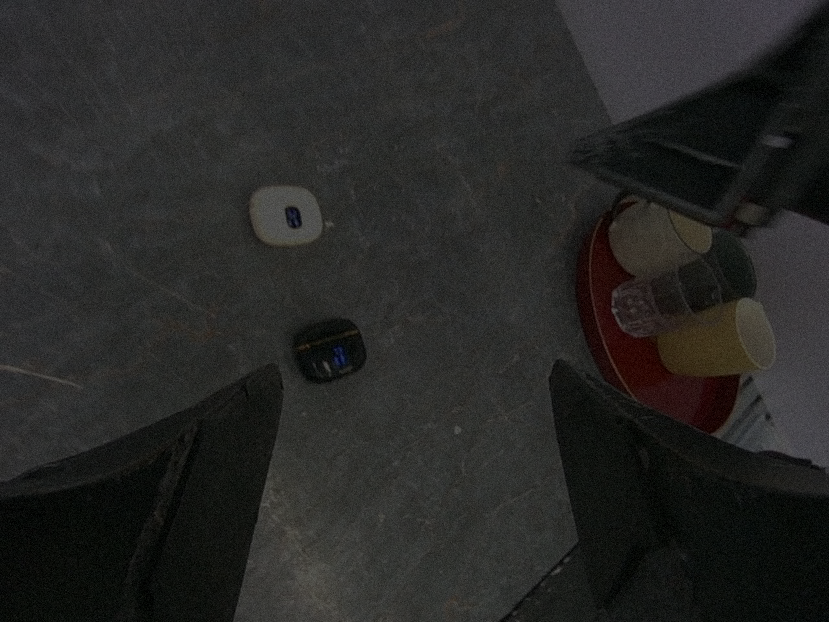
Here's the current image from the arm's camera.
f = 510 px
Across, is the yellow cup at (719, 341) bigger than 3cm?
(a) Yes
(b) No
a
